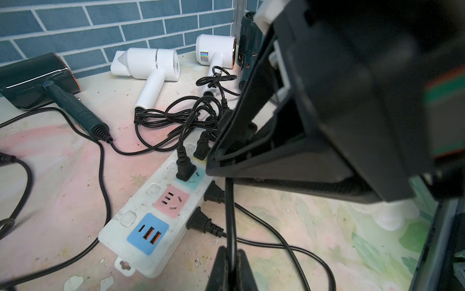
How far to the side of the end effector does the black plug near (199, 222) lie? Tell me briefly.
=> Maybe 1.4 in to the left.
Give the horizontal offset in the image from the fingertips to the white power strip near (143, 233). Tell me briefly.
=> Around 3.7 in to the left.
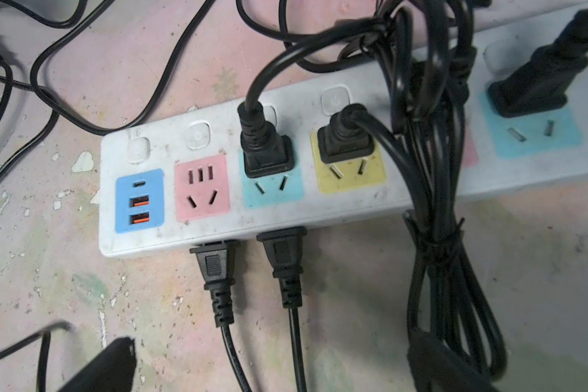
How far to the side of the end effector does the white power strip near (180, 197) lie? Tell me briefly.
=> Maybe 2.0 in to the left.
